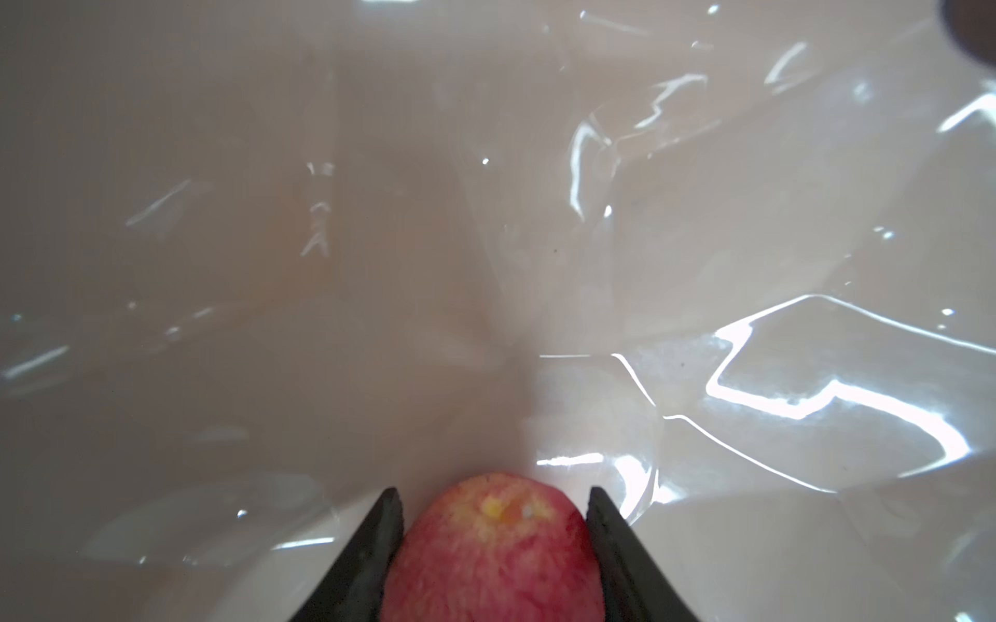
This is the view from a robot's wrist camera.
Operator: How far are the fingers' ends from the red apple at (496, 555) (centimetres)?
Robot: Approximately 2.4 centimetres.
